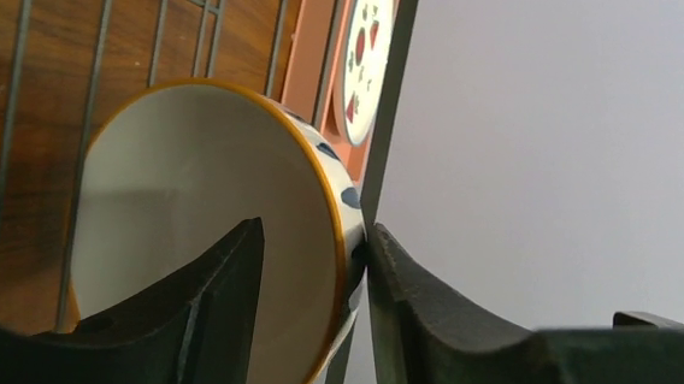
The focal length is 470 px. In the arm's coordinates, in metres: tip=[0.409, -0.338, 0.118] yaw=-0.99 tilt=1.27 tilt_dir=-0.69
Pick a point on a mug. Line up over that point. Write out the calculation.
Mug: pixel (199, 157)
Where the gripper would land: (101, 185)
Error right in the image ~ 0.019 m
Error up in the image ~ 0.007 m
Image right, in the arm's axes = (cos(yaw), sin(yaw)) = (cos(-0.99), sin(-0.99)) = (0.549, -0.836)
Image up, in the arm's axes = (-sin(yaw), cos(yaw)) = (0.836, 0.549)
Move = error right * image right + error up * image up = 0.019 * (0.549, -0.836) + 0.007 * (0.836, 0.549) = (0.016, -0.012) m
Target = tip + move = (0.409, -0.338) + (0.016, -0.012) = (0.425, -0.350) m
Distance to move = sqrt(0.016**2 + (-0.012)**2) = 0.02000 m
Lined up before moving (within 0.02 m)? 0.02000 >= 0.02, so no
